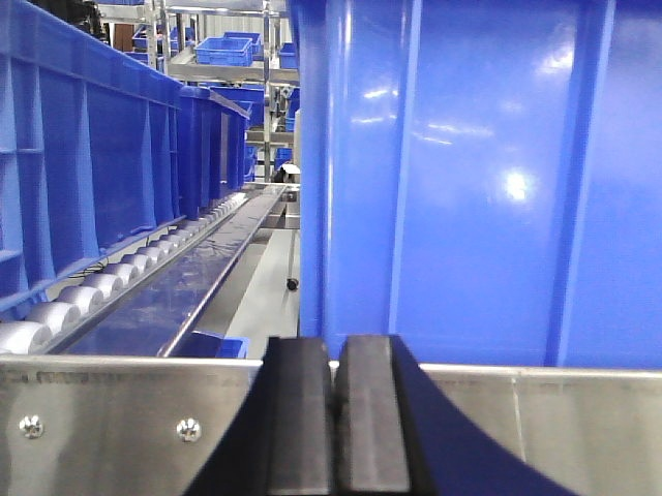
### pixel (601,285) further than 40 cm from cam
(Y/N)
N.

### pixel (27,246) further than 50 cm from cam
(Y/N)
N.

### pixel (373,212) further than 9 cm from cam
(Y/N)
Y.

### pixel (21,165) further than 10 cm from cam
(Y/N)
Y.

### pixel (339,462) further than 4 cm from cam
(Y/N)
Y.

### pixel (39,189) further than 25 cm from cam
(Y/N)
Y.

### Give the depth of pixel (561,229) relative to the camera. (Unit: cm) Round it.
21

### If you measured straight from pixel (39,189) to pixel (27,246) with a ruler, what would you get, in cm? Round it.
4

